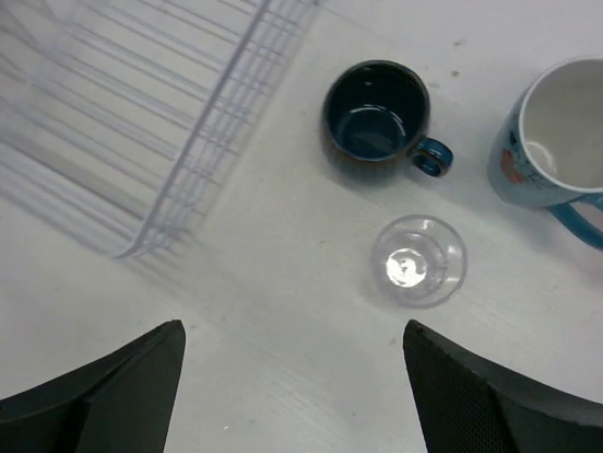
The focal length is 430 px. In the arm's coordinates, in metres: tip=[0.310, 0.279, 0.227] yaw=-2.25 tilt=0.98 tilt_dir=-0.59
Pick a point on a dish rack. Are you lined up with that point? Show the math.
Dish rack: at (103, 114)
Where the gripper would land if it went straight down: (328, 315)
Gap right in the image: about -0.205 m
Gap up in the image: about 0.184 m
Image right, in the arm's axes = (cos(yaw), sin(yaw)) = (cos(-2.25), sin(-2.25)) = (-0.628, -0.778)
Image up, in the arm's axes = (-sin(yaw), cos(yaw)) = (0.778, -0.628)
Move = gap right * image right + gap up * image up = -0.205 * (-0.628, -0.778) + 0.184 * (0.778, -0.628) = (0.272, 0.044) m
Target = tip + move = (0.310, 0.279) + (0.272, 0.044) = (0.582, 0.323) m
Length of the move = sqrt(0.272^2 + 0.044^2) = 0.276 m
Lined up (within 0.02 m)? 0.276 >= 0.02, so no
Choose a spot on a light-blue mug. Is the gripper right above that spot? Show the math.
Light-blue mug: at (564, 150)
Where the gripper would land if it went straight down: (328, 315)
Gap right in the image: about 0.179 m
Gap up in the image: about 0.122 m
Image right, in the arm's axes = (cos(yaw), sin(yaw)) = (cos(-2.25), sin(-2.25)) = (-0.628, -0.778)
Image up, in the arm's axes = (-sin(yaw), cos(yaw)) = (0.778, -0.628)
Move = gap right * image right + gap up * image up = 0.179 * (-0.628, -0.778) + 0.122 * (0.778, -0.628) = (-0.017, -0.216) m
Target = tip + move = (0.310, 0.279) + (-0.017, -0.216) = (0.293, 0.063) m
Length of the move = sqrt((-0.017)^2 + (-0.216)^2) = 0.217 m
Lined up (within 0.02 m)? 0.217 >= 0.02, so no
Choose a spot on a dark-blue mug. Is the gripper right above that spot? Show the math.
Dark-blue mug: at (377, 103)
Where the gripper would land if it went straight down: (328, 315)
Gap right in the image: about 0.043 m
Gap up in the image: about 0.171 m
Image right, in the arm's axes = (cos(yaw), sin(yaw)) = (cos(-2.25), sin(-2.25)) = (-0.628, -0.778)
Image up, in the arm's axes = (-sin(yaw), cos(yaw)) = (0.778, -0.628)
Move = gap right * image right + gap up * image up = 0.043 * (-0.628, -0.778) + 0.171 * (0.778, -0.628) = (0.106, -0.141) m
Target = tip + move = (0.310, 0.279) + (0.106, -0.141) = (0.416, 0.138) m
Length of the move = sqrt(0.106^2 + (-0.141)^2) = 0.176 m
Lined up (within 0.02 m)? 0.176 >= 0.02, so no
